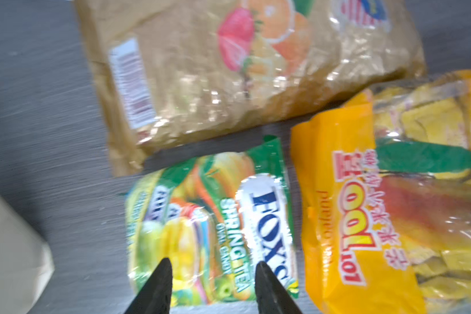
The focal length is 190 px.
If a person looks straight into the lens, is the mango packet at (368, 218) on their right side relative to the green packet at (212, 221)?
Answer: no
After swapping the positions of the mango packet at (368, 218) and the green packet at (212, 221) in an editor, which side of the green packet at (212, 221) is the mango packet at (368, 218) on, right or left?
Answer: left
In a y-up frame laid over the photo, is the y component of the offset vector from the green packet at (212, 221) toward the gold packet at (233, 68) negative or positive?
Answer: positive
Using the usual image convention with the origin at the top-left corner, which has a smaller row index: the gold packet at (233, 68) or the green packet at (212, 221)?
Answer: the gold packet
